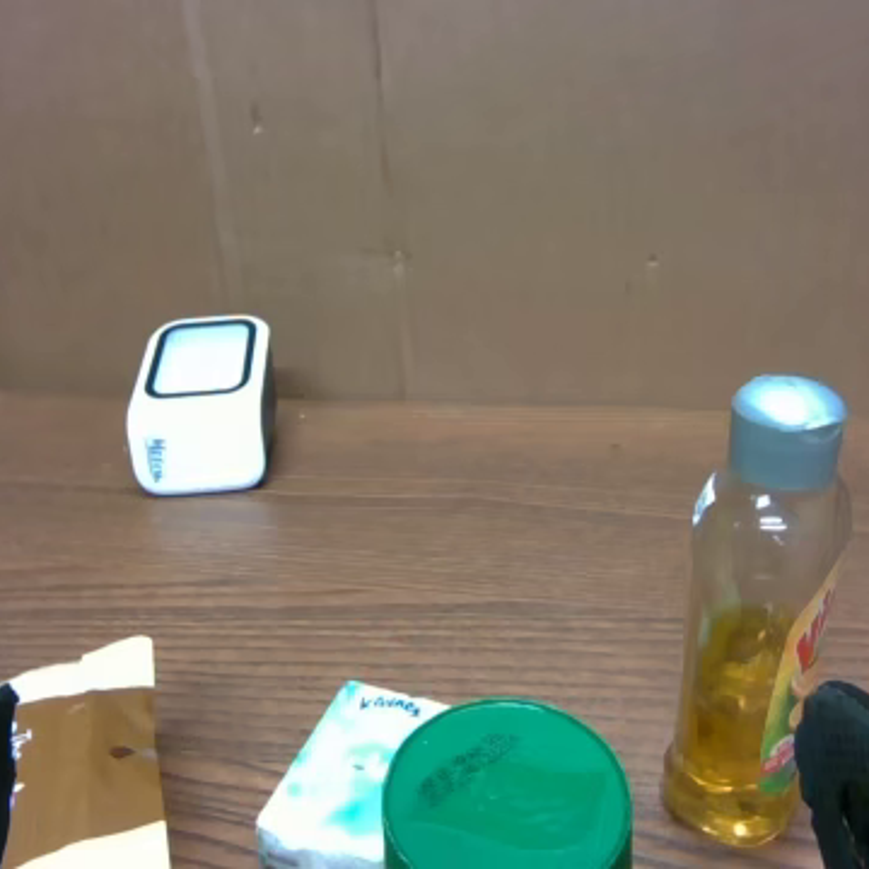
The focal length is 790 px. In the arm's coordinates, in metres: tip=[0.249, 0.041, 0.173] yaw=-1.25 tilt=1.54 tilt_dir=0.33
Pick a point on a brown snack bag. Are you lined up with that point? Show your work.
Brown snack bag: at (85, 821)
Where the gripper would land if lowered straight down: below the picture
Error right in the picture: about -0.107 m
Error up in the picture: about 0.082 m
Picture right, in the arm's axes = (cos(yaw), sin(yaw)) = (cos(-1.25), sin(-1.25)) = (0.315, -0.949)
Picture up, in the arm's axes = (-sin(yaw), cos(yaw)) = (0.949, 0.315)
Move = error right * picture right + error up * picture up = -0.107 * (0.315, -0.949) + 0.082 * (0.949, 0.315) = (0.044, 0.127) m
New position = tip + move = (0.249, 0.041) + (0.044, 0.127) = (0.293, 0.168) m
Distance to move = sqrt(0.044^2 + 0.127^2) = 0.134 m
Lined up (within 0.02 m)? 0.134 >= 0.02, so no
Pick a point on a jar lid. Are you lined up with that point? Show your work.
Jar lid: at (505, 785)
Where the gripper would land if lowered straight down: below the picture
Error right in the picture: about 0.015 m
Error up in the picture: about 0.076 m
Picture right, in the arm's axes = (cos(yaw), sin(yaw)) = (cos(-1.25), sin(-1.25)) = (0.315, -0.949)
Picture up, in the arm's axes = (-sin(yaw), cos(yaw)) = (0.949, 0.315)
Move = error right * picture right + error up * picture up = 0.015 * (0.315, -0.949) + 0.076 * (0.949, 0.315) = (0.077, 0.010) m
New position = tip + move = (0.249, 0.041) + (0.077, 0.010) = (0.326, 0.051) m
Distance to move = sqrt(0.077^2 + 0.010^2) = 0.078 m
Lined up (within 0.02 m)? 0.078 >= 0.02, so no
